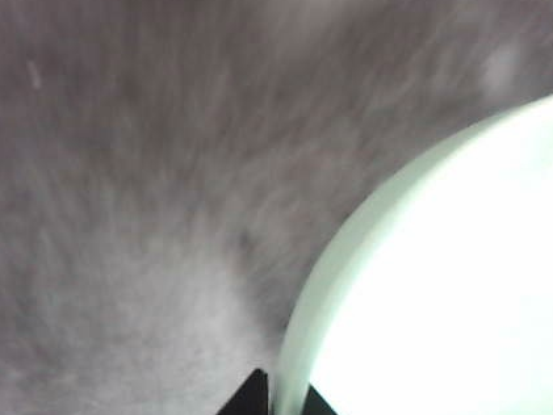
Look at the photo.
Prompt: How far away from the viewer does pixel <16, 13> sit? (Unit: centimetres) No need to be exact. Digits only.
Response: 14

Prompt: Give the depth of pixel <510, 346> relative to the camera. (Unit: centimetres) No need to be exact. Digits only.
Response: 15

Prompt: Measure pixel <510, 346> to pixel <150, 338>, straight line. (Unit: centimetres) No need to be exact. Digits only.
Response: 9

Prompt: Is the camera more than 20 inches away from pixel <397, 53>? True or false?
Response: False.

